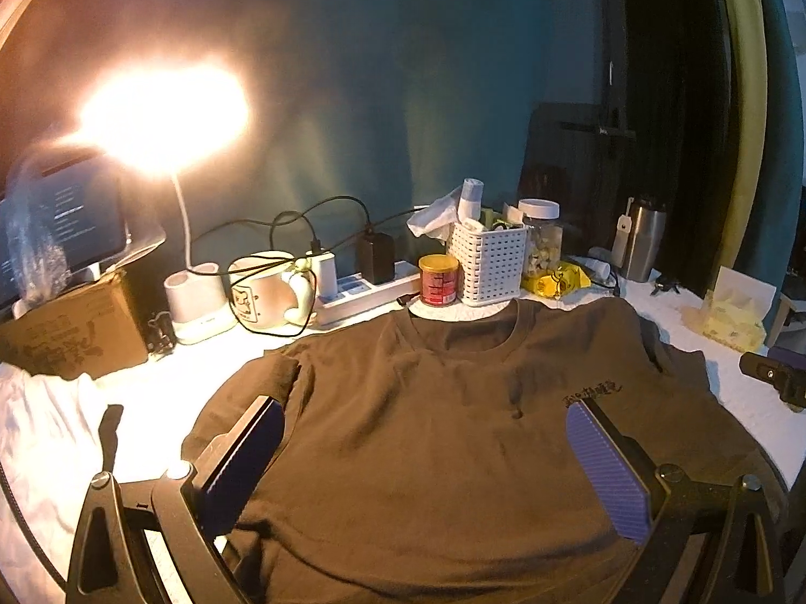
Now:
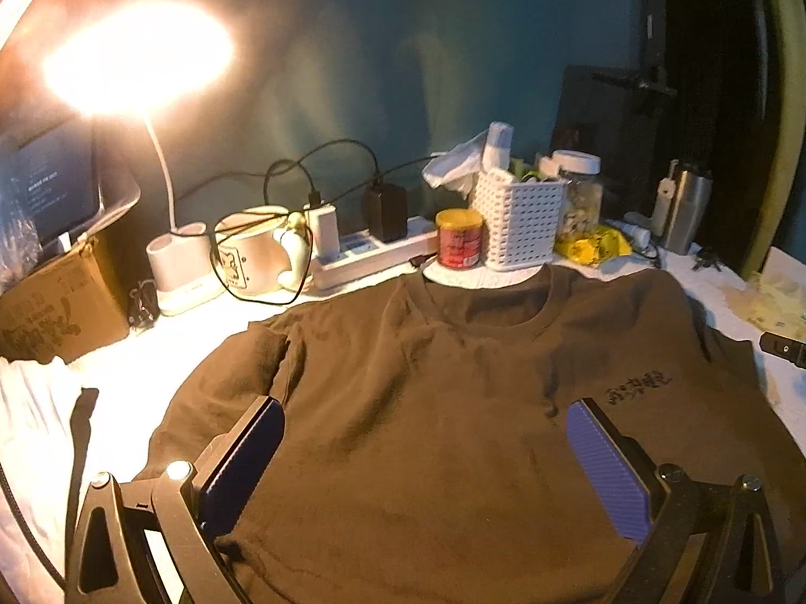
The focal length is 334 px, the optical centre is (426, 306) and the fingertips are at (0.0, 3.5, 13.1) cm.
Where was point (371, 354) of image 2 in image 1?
[369, 374]
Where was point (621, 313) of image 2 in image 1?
[578, 335]
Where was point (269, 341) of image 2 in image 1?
[285, 364]
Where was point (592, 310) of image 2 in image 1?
[553, 334]
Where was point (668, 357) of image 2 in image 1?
[621, 369]
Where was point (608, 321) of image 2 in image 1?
[566, 342]
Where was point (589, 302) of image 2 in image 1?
[550, 327]
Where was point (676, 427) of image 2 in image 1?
[628, 424]
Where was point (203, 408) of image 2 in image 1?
[232, 416]
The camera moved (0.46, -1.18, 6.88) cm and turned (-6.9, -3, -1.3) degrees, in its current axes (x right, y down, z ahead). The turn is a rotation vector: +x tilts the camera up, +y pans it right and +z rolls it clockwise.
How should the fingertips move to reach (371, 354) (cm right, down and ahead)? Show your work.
Match in image 1: (369, 374)
Lens distortion: too large to triangulate
Estimated depth ≈ 27.8 cm
Right of the camera ≈ -4.7 cm
Down from the camera ≈ 4.1 cm
Offset = (right, down, depth) − fingertips = (-4.7, 4.1, 27.8) − (0.0, 3.5, 13.1) = (-4.7, 0.6, 14.7) cm
Would the fingertips close on that exact spot? no
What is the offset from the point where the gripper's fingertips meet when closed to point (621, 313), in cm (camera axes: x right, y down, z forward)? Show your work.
Match in image 1: (578, 335)
Lens distortion: too large to triangulate
Estimated depth ≈ 30.1 cm
Right of the camera ≈ 20.1 cm
Down from the camera ≈ 0.8 cm
Offset = (right, down, depth) − fingertips = (20.1, 0.8, 30.1) − (0.0, 3.5, 13.1) = (20.1, -2.7, 17.0) cm
Would the fingertips close on that exact spot? no
